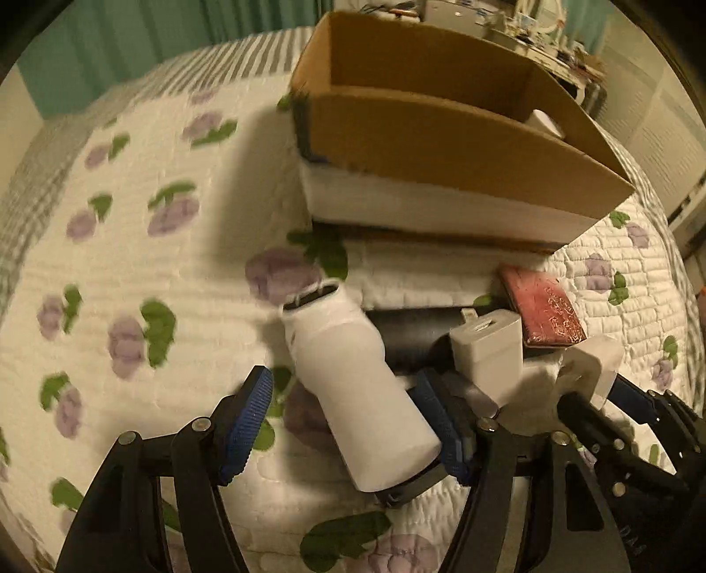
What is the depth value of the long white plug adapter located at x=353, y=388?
9.7 cm.
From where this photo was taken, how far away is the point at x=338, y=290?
13.3 cm.
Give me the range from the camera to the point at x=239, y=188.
18.8 cm.
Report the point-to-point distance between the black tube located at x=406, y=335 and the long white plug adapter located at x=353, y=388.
6.1 cm.
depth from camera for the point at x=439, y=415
8.4 cm.
